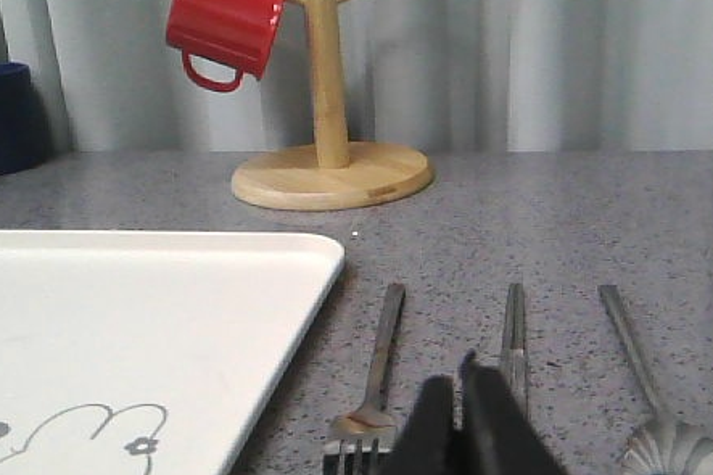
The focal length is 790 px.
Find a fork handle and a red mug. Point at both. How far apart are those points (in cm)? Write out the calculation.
Fork handle: pixel (395, 293), depth ≈ 41.0 cm
Red mug: pixel (226, 7), depth ≈ 51.3 cm
Gap in the image plane ≈ 21.0 cm
Depth gap = 51.3 - 41.0 = 10.3 cm
Distance = sqrt(gap in the image plane^2 + depth gap^2) = sqrt(21.0^2 + 10.3^2) = 23.4 cm
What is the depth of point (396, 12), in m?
0.641
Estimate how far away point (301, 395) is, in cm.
32.4
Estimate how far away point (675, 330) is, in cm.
36.8
